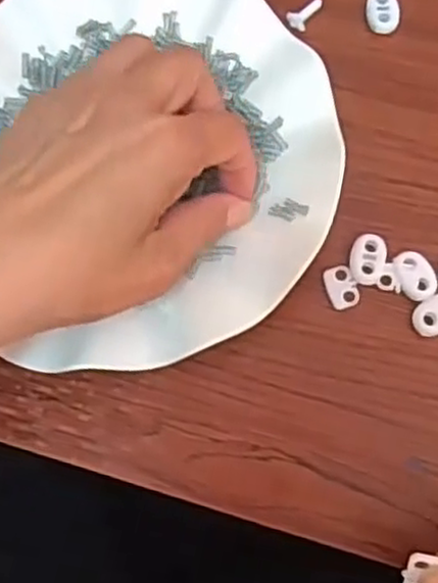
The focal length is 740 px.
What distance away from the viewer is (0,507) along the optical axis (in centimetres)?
44.7

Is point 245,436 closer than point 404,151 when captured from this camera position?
Yes

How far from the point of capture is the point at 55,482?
455 millimetres

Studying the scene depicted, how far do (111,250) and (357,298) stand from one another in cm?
11.9

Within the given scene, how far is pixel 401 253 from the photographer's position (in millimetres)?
321

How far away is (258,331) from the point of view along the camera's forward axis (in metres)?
0.319

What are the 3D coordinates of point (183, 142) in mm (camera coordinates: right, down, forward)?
(-12, -52, 258)

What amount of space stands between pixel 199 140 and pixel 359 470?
14.8 centimetres

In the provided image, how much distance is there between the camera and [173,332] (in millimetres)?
300

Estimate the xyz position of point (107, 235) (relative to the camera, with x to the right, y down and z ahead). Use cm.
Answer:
(-3.7, -1.9, 25.2)

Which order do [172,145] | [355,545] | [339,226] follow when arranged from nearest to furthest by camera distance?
[172,145]
[355,545]
[339,226]

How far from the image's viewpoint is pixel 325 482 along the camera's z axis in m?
0.303

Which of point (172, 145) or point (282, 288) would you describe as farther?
point (282, 288)

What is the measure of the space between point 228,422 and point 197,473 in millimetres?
24

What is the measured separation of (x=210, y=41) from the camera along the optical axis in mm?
339

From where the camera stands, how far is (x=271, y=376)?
0.316 m

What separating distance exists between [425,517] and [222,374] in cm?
10.0

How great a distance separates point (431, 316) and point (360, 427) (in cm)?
5.6

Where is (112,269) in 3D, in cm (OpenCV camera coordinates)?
(-3.6, -0.8, 25.6)

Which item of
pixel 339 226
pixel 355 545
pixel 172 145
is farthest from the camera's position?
pixel 339 226

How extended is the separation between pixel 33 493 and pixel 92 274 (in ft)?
0.808

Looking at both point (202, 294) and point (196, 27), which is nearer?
point (202, 294)

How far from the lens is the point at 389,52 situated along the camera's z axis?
13.90 inches
